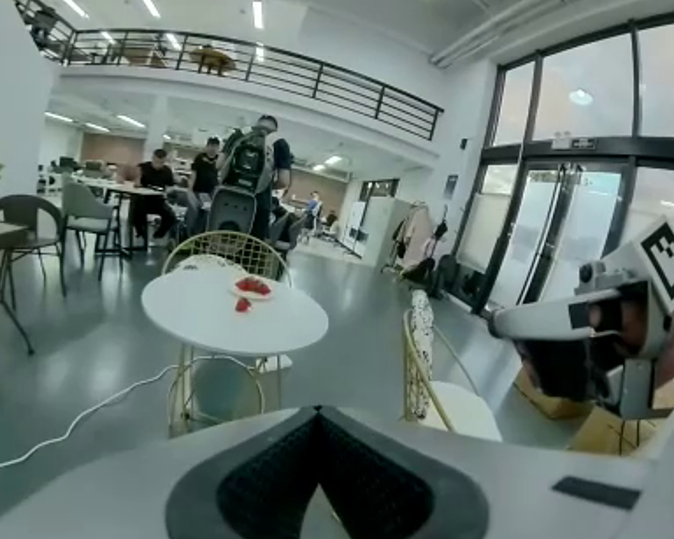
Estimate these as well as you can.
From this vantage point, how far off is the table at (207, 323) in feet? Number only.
1.7
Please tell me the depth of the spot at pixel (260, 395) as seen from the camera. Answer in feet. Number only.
4.0
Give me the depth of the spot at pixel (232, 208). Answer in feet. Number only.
5.2
